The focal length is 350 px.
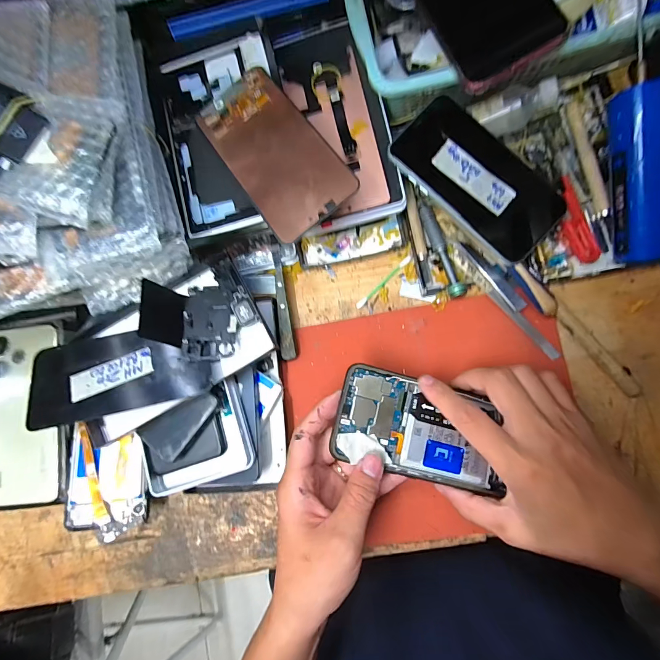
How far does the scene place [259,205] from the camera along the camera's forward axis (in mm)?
274

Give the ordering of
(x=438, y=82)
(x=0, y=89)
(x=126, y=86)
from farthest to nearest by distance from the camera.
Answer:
(x=438, y=82)
(x=126, y=86)
(x=0, y=89)

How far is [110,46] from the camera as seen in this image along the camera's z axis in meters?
0.247

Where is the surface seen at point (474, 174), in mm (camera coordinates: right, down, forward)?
(122, -131, 297)

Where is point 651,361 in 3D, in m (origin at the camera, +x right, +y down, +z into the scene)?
(0.276, 0.027, 0.303)

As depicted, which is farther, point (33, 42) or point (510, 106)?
point (510, 106)

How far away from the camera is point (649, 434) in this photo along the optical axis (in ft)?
0.977

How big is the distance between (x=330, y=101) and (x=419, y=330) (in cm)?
22.3

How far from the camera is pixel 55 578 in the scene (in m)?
0.351

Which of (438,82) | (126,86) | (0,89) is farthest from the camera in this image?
(438,82)

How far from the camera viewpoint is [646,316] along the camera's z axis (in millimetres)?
307

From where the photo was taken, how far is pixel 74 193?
0.223 meters

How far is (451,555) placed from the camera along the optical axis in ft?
1.159

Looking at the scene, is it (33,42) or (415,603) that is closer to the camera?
(33,42)

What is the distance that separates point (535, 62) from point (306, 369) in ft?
0.992

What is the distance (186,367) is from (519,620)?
326 mm

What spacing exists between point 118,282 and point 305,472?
0.221 m

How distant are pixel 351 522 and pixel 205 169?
0.980ft

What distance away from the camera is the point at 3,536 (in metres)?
0.365

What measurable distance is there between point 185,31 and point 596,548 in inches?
19.32

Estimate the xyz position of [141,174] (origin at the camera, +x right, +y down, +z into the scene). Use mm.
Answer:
(-133, -110, 250)

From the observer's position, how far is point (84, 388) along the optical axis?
0.300 m

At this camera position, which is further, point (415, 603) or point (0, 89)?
point (415, 603)
